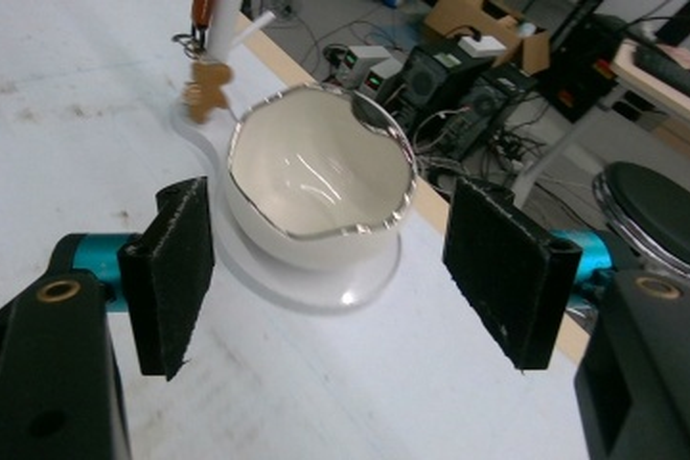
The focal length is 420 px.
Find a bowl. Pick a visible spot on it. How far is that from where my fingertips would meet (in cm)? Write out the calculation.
Where the fingertips would meet: pixel (329, 253), depth ≈ 11.2 cm
Bowl: pixel (321, 163), depth ≈ 34.2 cm
Ahead = object depth − fingertip depth = 34.2 − 11.2 = 23.0 cm
Right of the fingertips ≈ 1.1 cm
Down from the fingertips ≈ -6.0 cm
Distance = √(ahead² + right² + down²) = √(23.0² + 1.1² + (-6.0)²) = 23.8 cm
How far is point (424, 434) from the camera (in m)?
0.282
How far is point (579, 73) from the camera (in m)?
2.425
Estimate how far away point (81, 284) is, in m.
0.070
